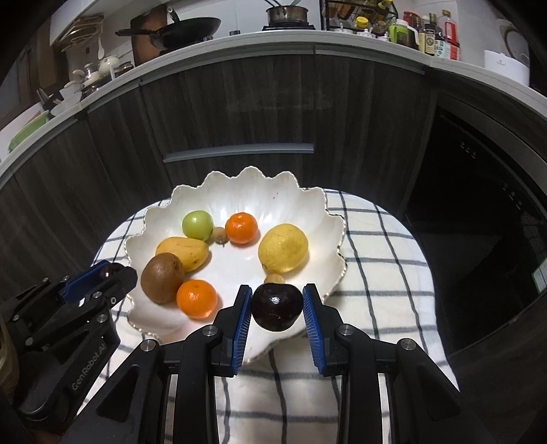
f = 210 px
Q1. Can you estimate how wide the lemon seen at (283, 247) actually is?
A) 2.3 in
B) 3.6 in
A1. A)

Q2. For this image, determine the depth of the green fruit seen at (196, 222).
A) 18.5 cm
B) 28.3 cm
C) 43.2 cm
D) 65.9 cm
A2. B)

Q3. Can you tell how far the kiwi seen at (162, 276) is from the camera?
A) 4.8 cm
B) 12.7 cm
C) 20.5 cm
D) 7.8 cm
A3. C)

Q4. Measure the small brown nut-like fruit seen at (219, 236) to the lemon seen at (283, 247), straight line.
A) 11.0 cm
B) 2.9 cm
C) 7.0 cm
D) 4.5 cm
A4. A)

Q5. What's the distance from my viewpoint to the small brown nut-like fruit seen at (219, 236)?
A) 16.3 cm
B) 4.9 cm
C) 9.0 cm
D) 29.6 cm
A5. D)

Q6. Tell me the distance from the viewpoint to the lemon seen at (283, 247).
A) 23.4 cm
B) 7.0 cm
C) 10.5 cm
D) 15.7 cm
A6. A)

